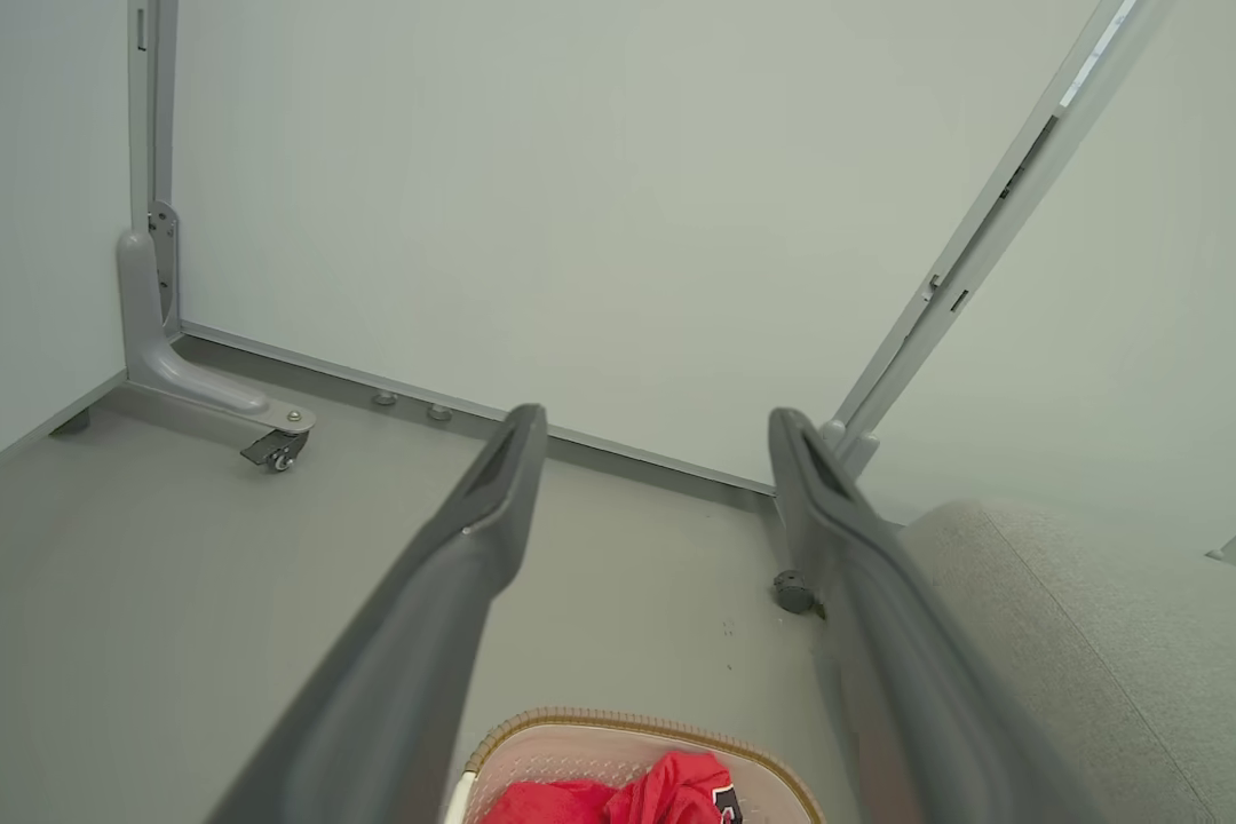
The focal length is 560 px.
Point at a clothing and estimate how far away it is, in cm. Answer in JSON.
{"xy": [682, 793], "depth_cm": 42.4}
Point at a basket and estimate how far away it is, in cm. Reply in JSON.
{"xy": [555, 745], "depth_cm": 44.4}
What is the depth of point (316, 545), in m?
0.632
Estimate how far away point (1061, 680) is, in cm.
46.4
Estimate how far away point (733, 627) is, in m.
0.767
